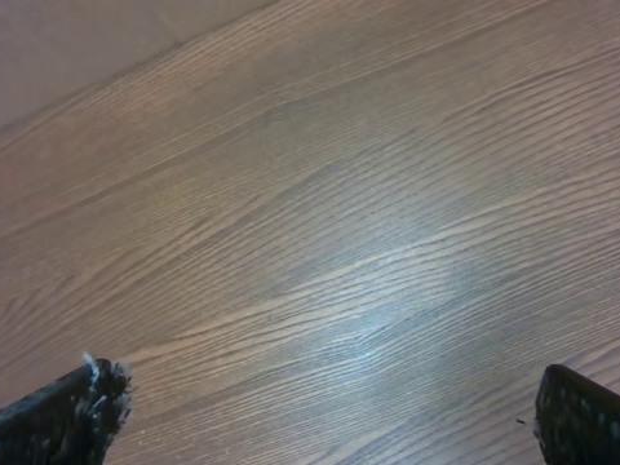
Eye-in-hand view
1. Estimate, in the real 3D scene, the distance from the point at (x=187, y=393) to the point at (x=271, y=184). [inches] No need to be exact. Just the number.
10
2. Is the point at (x=107, y=435) set back farther from the camera than the point at (x=304, y=243)?
No.
3. What's the depth to the point at (x=413, y=420) (inches)? No need to be exact. Just the number.
16
4. Tell me the distance from the viewpoint to the point at (x=271, y=184). [inches] No need to be exact. Just the number.
20
5. How far does the point at (x=464, y=379) lie from the point of view of this shot (inches)? No need to be exact. Just the number.
16
6. Let me know the depth of the point at (x=238, y=200). [inches] No need to be exact. Just the number.
20
